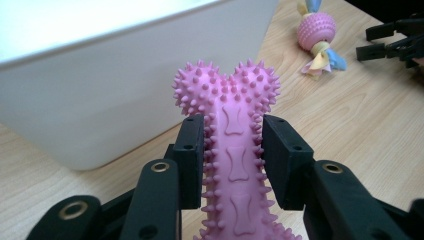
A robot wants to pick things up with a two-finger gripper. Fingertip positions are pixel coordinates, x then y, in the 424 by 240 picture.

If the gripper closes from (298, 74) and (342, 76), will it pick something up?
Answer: No

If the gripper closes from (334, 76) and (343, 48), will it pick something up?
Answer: No

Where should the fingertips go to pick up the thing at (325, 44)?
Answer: [[293, 37], [336, 41]]

